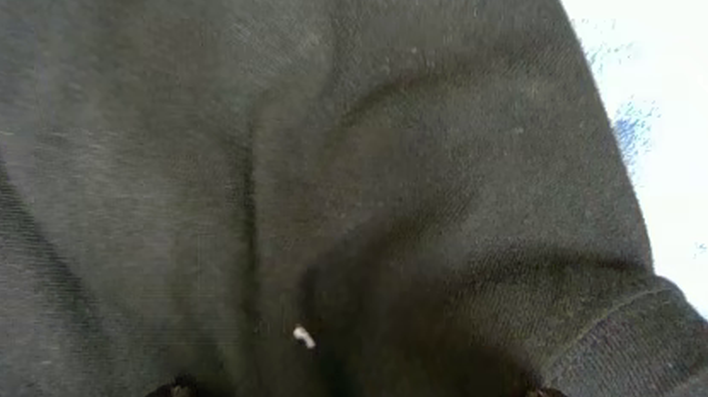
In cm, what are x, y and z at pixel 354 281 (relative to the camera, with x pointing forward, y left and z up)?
(10.9, 0.0, -1.7)

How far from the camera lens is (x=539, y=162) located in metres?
0.109

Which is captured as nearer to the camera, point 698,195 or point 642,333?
point 642,333

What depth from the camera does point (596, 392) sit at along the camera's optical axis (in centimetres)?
9.7

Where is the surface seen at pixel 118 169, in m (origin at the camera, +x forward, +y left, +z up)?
(0.112, 0.048, 0.006)

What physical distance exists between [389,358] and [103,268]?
6.1 centimetres

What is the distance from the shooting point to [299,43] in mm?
114

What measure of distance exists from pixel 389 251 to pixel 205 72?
5.3 cm

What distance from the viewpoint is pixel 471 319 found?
102 mm

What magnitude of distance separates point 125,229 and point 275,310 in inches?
1.36

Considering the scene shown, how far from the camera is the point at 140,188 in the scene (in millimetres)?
112

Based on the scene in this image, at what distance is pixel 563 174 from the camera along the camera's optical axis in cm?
10.9

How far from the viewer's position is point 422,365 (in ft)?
0.338

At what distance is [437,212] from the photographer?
0.106 meters

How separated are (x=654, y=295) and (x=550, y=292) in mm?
20

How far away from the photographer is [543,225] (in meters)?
0.107

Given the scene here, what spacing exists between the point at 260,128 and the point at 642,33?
3.41 inches

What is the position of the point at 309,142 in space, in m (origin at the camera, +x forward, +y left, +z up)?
(0.113, 0.009, 0.011)

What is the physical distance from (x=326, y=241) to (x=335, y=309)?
0.014 m

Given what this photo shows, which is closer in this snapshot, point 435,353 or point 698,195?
point 435,353
